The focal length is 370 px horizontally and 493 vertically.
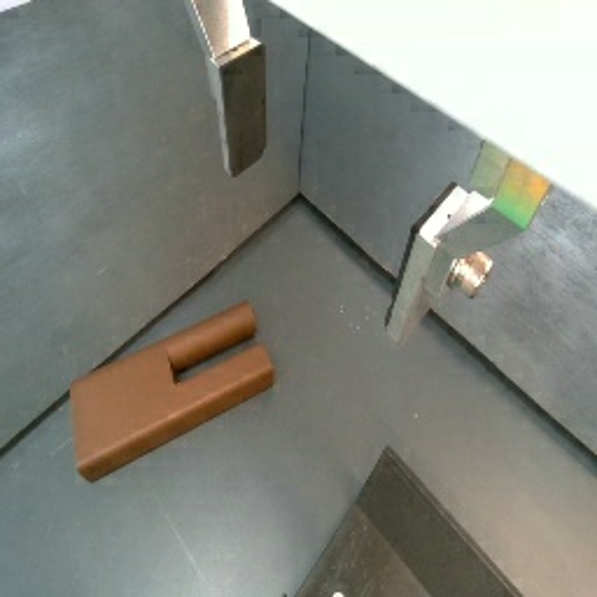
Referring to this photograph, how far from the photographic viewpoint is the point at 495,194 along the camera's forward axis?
9.6cm

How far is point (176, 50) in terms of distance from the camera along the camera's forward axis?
0.334 meters

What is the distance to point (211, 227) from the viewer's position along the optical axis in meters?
0.357

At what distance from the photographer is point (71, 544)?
0.833ft

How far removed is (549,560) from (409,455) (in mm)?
102

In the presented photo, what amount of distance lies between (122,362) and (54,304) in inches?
2.55

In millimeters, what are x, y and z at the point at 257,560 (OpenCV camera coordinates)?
(-23, 134, 250)

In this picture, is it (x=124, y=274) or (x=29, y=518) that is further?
(x=124, y=274)

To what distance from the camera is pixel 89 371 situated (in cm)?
30.7

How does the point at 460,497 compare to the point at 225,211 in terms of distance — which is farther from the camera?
the point at 225,211

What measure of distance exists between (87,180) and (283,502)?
9.84 inches

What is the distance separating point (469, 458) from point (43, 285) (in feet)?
1.152

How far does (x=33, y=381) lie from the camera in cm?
28.6

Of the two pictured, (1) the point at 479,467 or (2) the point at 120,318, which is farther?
(2) the point at 120,318

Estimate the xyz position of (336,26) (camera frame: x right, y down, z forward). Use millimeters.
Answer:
(10, -44, 78)

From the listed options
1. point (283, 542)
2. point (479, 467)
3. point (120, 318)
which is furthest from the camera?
point (120, 318)

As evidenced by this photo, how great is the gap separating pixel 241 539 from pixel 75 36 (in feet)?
1.058

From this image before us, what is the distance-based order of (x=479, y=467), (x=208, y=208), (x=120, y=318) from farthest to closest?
(x=208, y=208) → (x=120, y=318) → (x=479, y=467)

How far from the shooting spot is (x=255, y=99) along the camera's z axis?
0.510 ft

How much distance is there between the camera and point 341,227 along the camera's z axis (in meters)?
0.385

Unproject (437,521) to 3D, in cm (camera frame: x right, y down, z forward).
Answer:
(9.3, 10.5, 23.1)

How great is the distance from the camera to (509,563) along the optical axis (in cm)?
24.9

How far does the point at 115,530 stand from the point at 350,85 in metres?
0.370
